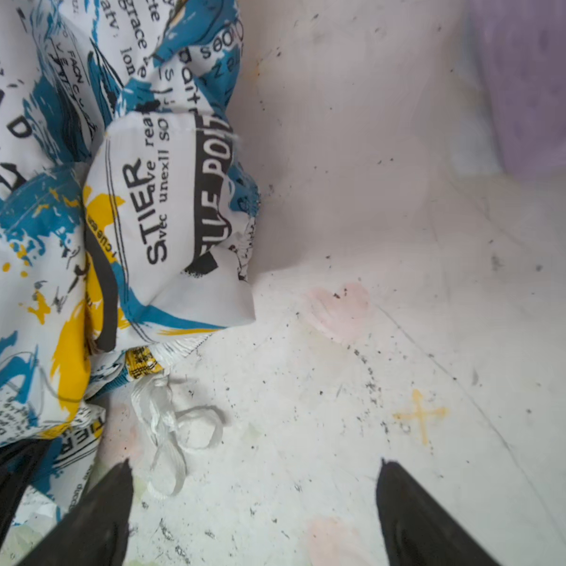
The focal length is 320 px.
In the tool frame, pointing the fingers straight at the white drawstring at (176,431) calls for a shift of 5.1 centimetres left and 8.3 centimetres down.
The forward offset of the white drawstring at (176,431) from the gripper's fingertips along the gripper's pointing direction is 9.3 centimetres.
